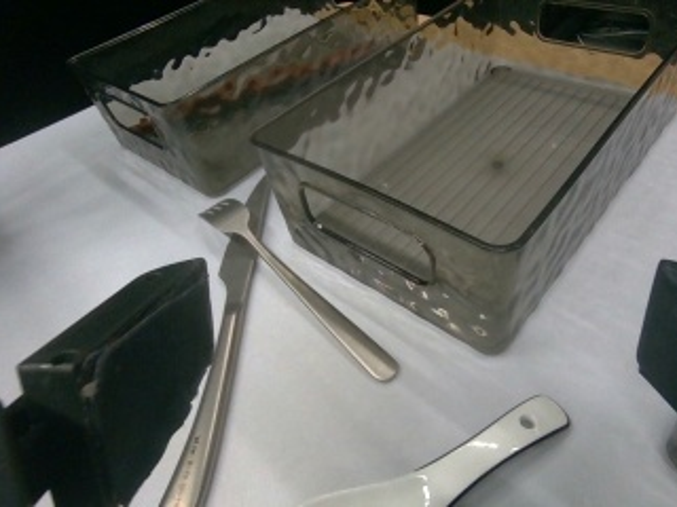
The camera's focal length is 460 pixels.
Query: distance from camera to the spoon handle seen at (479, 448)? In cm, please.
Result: Its depth is about 17.3 centimetres.
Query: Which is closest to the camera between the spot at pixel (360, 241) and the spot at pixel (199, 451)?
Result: The spot at pixel (199, 451), I think.
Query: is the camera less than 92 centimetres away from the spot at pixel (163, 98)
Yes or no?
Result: Yes
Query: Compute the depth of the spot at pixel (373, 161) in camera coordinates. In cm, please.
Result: It's 32.7 centimetres away.
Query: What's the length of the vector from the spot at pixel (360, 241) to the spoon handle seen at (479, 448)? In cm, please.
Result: About 14.1 centimetres, straight-line.
